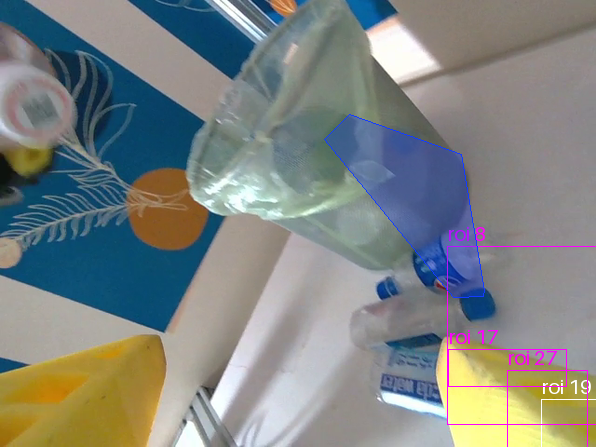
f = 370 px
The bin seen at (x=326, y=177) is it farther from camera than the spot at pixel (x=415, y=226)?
No

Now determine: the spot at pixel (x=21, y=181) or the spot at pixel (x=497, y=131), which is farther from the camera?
The spot at pixel (x=497, y=131)

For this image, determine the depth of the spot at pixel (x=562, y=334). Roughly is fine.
32 centimeters

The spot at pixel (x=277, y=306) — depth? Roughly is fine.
70 centimeters

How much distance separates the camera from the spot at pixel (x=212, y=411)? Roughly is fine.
70 centimeters

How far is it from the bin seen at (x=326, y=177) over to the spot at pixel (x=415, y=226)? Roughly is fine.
15 centimeters

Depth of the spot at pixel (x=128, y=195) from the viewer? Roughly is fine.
68 centimeters

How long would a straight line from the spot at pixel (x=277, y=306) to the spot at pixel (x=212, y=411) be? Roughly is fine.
24 centimeters

